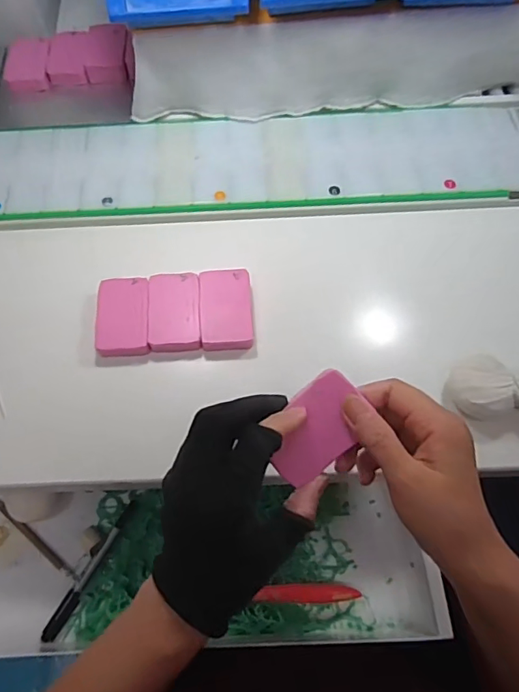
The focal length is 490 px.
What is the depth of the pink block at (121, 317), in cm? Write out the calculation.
Endpoints: (122, 278), (121, 356)
Physical size ≈ 7.1 cm
Size in pixels = √((122 - 121)² + (356 - 278)²) = 78 px
Depth = focal length × physical size / size in pixels = 490 × 7.1 / 78 = 44.6 cm
